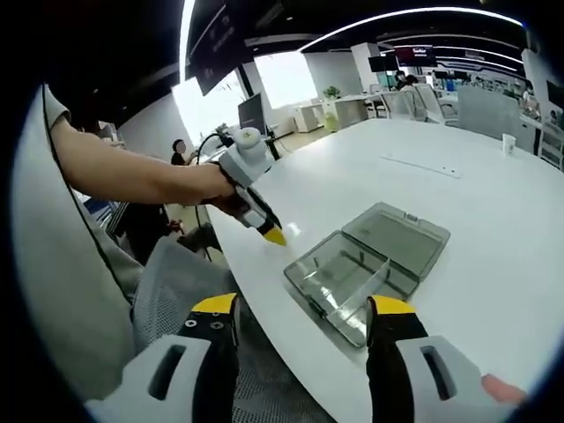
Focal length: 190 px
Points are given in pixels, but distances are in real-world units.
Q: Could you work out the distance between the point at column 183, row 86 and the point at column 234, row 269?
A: It comes to 433.9 centimeters.
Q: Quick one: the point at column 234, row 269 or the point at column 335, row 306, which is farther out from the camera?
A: The point at column 234, row 269 is deeper.
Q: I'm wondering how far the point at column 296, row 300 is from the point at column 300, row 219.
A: Roughly 20.5 centimeters in a straight line.
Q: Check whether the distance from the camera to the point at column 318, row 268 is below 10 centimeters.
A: No
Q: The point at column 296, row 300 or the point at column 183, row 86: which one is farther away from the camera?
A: The point at column 183, row 86 is more distant.
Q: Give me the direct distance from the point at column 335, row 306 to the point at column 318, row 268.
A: Roughly 7.9 centimeters in a straight line.
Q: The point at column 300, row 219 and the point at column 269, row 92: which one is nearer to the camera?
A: The point at column 300, row 219, it seems.
